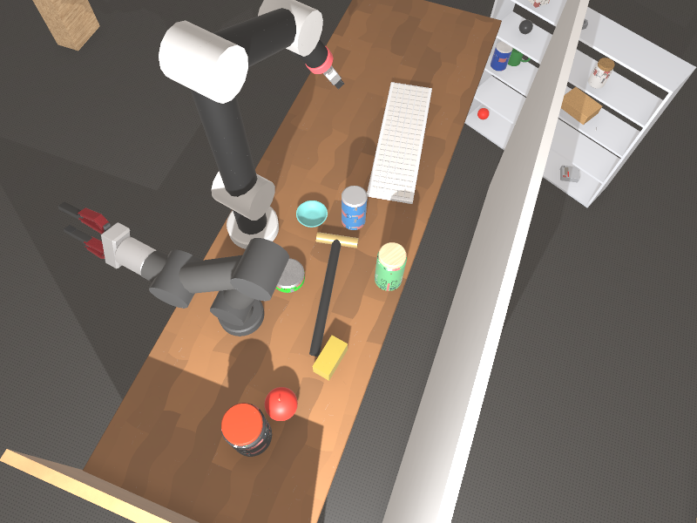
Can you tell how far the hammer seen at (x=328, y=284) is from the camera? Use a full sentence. The depth of the hammer seen at (x=328, y=284) is 1.36 m.
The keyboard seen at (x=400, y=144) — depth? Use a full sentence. Measured from the camera, the keyboard seen at (x=400, y=144) is 1.59 m away.
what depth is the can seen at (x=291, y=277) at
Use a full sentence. Looking through the camera, the can seen at (x=291, y=277) is about 1.36 m away.
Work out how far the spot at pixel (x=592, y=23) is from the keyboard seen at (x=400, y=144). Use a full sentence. The vector from the spot at pixel (x=592, y=23) to the keyboard seen at (x=400, y=144) has a length of 1.08 m.
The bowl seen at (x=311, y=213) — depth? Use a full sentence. The camera sees the bowl seen at (x=311, y=213) at a depth of 1.48 m.
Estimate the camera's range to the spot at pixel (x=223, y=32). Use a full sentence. The depth at the spot at pixel (x=223, y=32) is 0.98 m.
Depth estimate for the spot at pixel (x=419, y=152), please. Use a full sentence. The distance from the camera to the spot at pixel (x=419, y=152) is 1.57 m.
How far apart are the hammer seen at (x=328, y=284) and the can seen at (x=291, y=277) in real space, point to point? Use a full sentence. The straight-line distance between the hammer seen at (x=328, y=284) and the can seen at (x=291, y=277) is 0.09 m.
